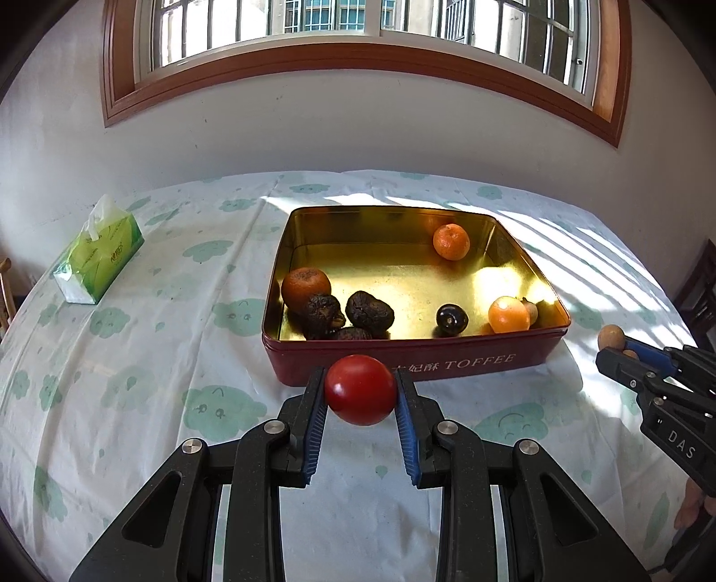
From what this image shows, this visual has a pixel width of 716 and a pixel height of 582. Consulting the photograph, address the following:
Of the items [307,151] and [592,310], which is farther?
[307,151]

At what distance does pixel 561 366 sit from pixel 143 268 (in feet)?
1.60

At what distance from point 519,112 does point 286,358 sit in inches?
29.33

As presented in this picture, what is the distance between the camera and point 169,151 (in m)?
0.53

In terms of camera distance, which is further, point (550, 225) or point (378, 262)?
point (550, 225)

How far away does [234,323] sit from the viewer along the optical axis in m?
0.23

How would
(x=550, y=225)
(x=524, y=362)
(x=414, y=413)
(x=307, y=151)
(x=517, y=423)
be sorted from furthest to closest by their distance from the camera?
(x=307, y=151) → (x=550, y=225) → (x=524, y=362) → (x=517, y=423) → (x=414, y=413)

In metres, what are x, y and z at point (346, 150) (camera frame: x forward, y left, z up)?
(0.575, 0.031, 0.356)

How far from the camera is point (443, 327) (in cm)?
21.9

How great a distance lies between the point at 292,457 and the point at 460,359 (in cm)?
14.2

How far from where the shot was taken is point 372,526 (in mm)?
121

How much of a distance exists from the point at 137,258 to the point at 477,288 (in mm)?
436

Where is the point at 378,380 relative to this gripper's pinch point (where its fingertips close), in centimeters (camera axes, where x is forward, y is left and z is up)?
(-3.0, -0.7, 0.5)

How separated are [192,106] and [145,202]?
0.893ft

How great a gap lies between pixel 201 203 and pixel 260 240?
203mm

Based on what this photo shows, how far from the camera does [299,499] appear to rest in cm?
13.2

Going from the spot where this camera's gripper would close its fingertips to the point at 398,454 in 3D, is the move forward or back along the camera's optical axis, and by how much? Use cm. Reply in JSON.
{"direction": "forward", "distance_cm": 2.5}

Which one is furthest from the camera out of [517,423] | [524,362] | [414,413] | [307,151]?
[307,151]

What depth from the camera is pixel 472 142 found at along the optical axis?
1.803 feet

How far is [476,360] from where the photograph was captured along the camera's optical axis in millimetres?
182

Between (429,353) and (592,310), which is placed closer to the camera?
(429,353)

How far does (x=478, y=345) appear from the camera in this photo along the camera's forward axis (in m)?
0.17

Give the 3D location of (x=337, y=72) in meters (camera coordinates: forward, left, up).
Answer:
(0.443, 0.049, 0.502)

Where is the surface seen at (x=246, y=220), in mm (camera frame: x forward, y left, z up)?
(352, 158, 115)

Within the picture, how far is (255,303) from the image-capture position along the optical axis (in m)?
0.24

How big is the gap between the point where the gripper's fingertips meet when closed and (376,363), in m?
0.03

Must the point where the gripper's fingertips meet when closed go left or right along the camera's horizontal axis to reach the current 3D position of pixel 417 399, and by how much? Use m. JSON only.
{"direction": "right", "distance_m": 0.021}
